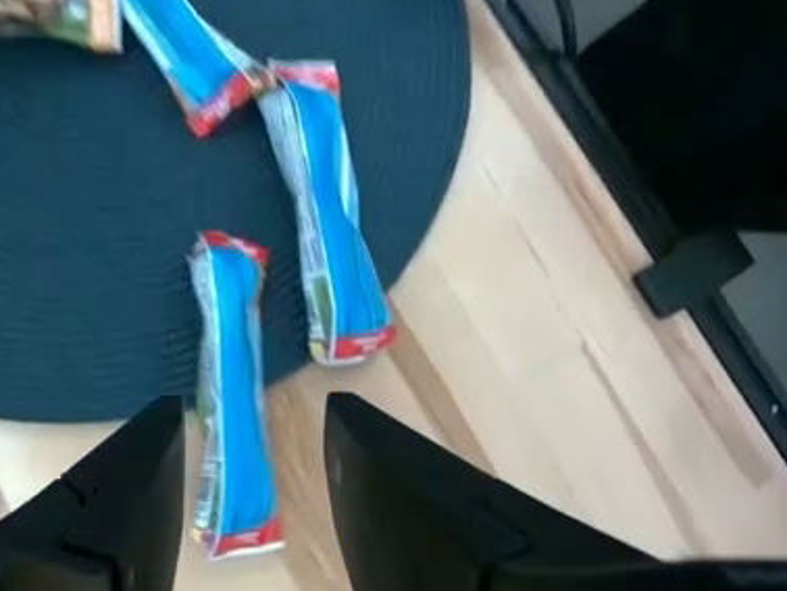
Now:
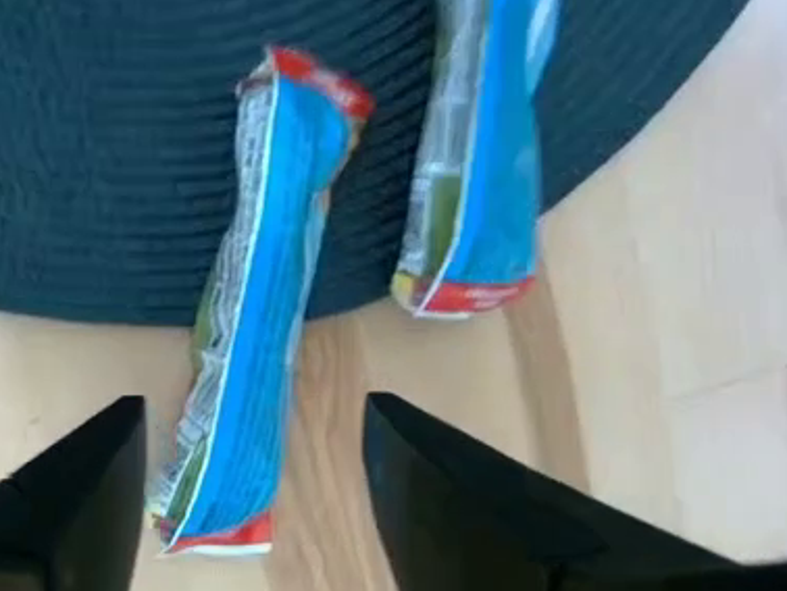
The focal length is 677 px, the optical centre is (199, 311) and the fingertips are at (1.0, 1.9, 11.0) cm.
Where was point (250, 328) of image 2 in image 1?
[229, 393]
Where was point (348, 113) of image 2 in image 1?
[255, 258]
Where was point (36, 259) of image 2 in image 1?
[90, 386]
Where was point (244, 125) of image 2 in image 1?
[196, 276]
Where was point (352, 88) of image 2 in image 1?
[253, 245]
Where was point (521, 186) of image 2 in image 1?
[364, 272]
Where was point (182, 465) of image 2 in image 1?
[209, 489]
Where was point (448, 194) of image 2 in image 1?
[322, 286]
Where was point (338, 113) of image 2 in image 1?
[249, 259]
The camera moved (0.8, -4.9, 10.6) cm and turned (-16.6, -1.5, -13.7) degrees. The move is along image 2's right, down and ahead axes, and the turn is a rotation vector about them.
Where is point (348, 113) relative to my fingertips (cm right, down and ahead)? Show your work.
Same point in image 1: (255, 258)
Lens distortion: small
With the camera's turn undone = (255, 258) rotated by (16.6, 1.5, 13.7) degrees = (313, 70)
Parallax in y = 70 - 113 = -43 px
Pixels from centre = 70 - 311 = -241 px
Depth = (focal length * move down - pixels from centre * move ahead) / parallax = (677 * (-4.9) - (-241) * 10.6) / (-43) = (-3317.3 - (-2554.6)) / (-43) = -762.7 / (-43) = 17.7 cm
Right of the camera = (x - centre x) * depth / focal length = (348 - 199) * 17.7 / 677 = 3.9 cm
Down from the camera = (y - centre y) * depth / focal length = (113 - 311) * 17.7 / 677 = -5.2 cm
From the fingertips = (right, down, depth) - fingertips = (3.9, -5.2, 17.7) - (1.0, 1.9, 11.0) = (2.9, -7.1, 6.7) cm
Between the fingers? no
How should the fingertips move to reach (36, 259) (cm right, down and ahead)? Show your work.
Same point in image 1: (90, 386)
Lens distortion: small
With the camera's turn undone = (90, 386) rotated by (16.6, 1.5, 13.7) degrees = (115, 164)
Parallax in y = 164 - 259 = -95 px
Pixels from centre = 164 - 311 = -147 px
Depth = (focal length * move down - pixels from centre * move ahead) / parallax = (677 * (-4.9) - (-147) * 10.6) / (-95) = (-3317.3 - (-1558.2)) / (-95) = -1759.1 / (-95) = 18.5 cm
Right of the camera = (x - centre x) * depth / focal length = (36 - 199) * 18.5 / 677 = -4.5 cm
Down from the camera = (y - centre y) * depth / focal length = (259 - 311) * 18.5 / 677 = -1.4 cm
From the fingertips = (right, down, depth) - fingertips = (-4.5, -1.4, 18.5) - (1.0, 1.9, 11.0) = (-5.5, -3.3, 7.5) cm
Between the fingers? no
